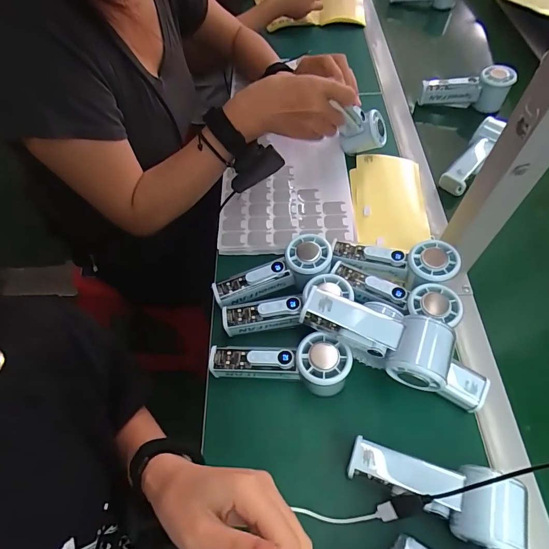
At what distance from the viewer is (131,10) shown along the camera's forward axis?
0.456 metres

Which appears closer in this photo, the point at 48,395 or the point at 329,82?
the point at 48,395

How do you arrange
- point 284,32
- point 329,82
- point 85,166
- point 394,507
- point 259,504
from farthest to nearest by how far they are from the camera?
point 284,32, point 85,166, point 329,82, point 394,507, point 259,504

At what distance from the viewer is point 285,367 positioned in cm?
40.1

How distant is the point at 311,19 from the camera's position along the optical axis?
87.1 cm

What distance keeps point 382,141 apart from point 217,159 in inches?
11.07

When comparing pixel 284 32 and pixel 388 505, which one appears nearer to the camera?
pixel 388 505

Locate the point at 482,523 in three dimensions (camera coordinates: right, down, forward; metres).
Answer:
(0.173, 0.207, 0.310)

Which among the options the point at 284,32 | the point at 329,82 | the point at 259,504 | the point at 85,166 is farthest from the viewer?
the point at 284,32

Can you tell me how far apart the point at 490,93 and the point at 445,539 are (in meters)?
0.712

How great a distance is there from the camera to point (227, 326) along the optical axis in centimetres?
44.2

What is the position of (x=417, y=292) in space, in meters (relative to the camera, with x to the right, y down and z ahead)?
(0.164, 0.021, 0.428)

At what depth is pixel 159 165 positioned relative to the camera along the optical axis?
0.482 m

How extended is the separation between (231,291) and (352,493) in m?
0.252

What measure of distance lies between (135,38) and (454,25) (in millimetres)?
861

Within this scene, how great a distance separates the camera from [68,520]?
25.2cm

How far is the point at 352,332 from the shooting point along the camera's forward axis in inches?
14.68

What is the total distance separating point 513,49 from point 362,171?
93.0 cm

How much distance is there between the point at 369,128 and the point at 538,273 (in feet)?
2.551

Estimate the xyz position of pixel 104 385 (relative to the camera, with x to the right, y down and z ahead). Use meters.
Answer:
(-0.140, 0.092, 0.309)

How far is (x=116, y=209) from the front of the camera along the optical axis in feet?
1.752

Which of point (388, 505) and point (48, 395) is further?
point (388, 505)

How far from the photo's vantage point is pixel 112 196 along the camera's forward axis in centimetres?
52.1
